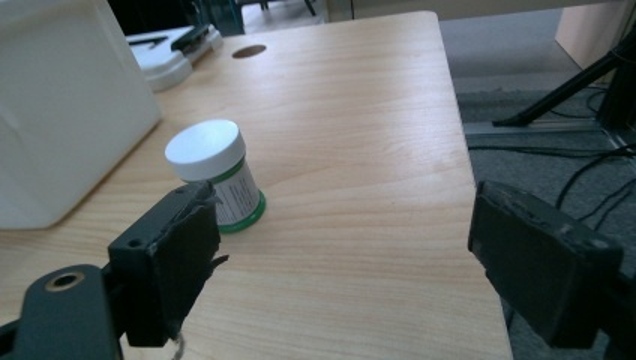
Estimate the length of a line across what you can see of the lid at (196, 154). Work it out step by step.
True span: about 3.6 cm
Opposite edges: (172, 164), (240, 137)
Span in pixels = sqrt((240 - 172)^2 + (164 - 137)^2) = 73 px
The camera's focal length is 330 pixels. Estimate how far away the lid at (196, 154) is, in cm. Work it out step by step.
Depth = focal length * true span / span in pixels = 330 * 3.6 / 73 = 16.3 cm
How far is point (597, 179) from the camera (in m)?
0.943
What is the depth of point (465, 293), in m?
0.140
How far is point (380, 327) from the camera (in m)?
0.136
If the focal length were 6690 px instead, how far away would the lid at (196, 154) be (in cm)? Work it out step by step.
Depth = focal length * true span / span in pixels = 6690 * 3.6 / 73 = 329.9 cm
